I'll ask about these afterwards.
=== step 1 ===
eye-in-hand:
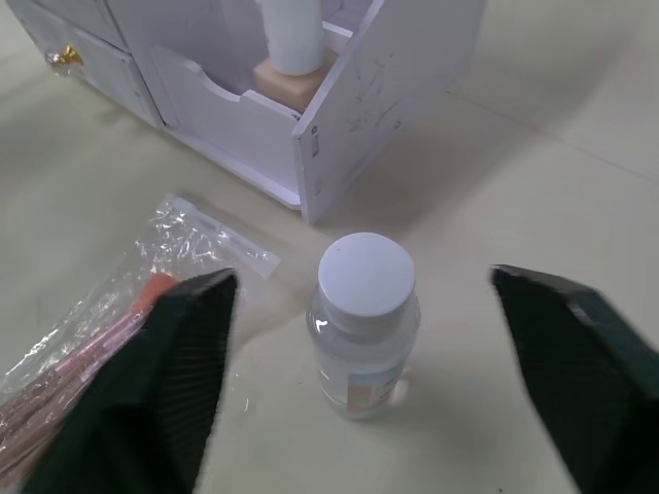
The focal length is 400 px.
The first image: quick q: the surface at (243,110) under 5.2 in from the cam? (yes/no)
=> no
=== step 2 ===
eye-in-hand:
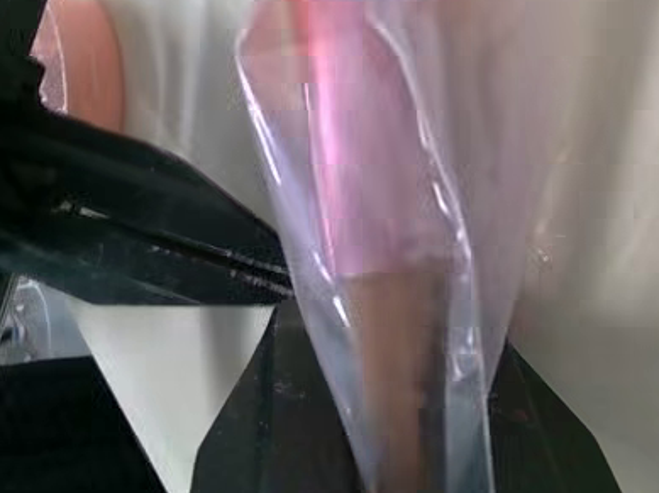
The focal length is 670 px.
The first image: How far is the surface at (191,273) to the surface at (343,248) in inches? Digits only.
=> 5.1
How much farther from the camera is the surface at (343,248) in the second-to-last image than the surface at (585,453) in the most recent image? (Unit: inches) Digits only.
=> 1.4
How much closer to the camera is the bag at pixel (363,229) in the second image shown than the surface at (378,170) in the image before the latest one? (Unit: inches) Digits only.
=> 6.9
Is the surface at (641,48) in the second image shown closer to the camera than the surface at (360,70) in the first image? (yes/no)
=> yes
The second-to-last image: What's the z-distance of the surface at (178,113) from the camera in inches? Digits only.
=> 9.4
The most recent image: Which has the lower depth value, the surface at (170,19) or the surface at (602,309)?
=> surface at (602,309)
